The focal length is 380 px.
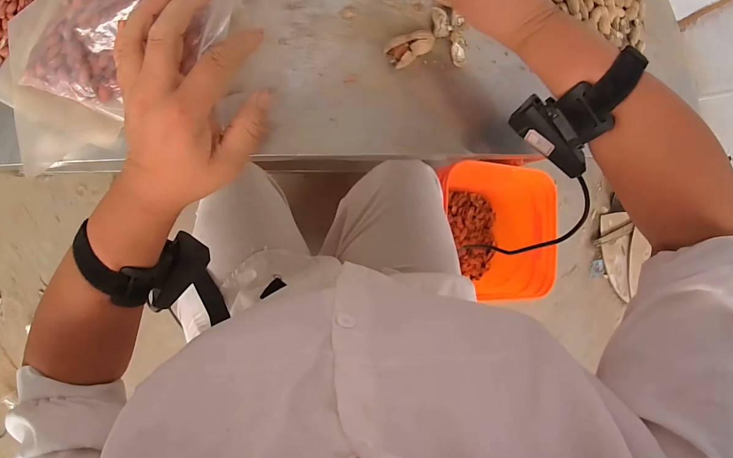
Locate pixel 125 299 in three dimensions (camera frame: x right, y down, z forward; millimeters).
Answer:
(-175, 57, 230)

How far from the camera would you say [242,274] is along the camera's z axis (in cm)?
47.4

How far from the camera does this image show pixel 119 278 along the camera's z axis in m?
0.220

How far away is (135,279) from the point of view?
0.225 meters

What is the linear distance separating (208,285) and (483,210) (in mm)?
844

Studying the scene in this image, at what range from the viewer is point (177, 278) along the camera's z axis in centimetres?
28.0

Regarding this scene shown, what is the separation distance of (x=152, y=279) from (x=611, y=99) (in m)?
0.335

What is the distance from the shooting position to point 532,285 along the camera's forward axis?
0.891m

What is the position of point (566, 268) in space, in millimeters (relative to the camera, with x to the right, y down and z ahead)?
(740, 168, 1255)

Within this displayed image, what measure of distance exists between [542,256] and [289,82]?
2.596 feet

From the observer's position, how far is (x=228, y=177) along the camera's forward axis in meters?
0.227

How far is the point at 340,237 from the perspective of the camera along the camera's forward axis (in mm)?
612

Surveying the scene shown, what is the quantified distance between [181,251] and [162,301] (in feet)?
0.188

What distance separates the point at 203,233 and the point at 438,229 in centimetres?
34.8

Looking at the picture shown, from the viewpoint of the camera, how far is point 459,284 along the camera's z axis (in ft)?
1.627

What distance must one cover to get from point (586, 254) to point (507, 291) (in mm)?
587

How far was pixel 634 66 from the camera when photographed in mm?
184

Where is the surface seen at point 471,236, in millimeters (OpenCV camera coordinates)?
(302, 26, 1062)
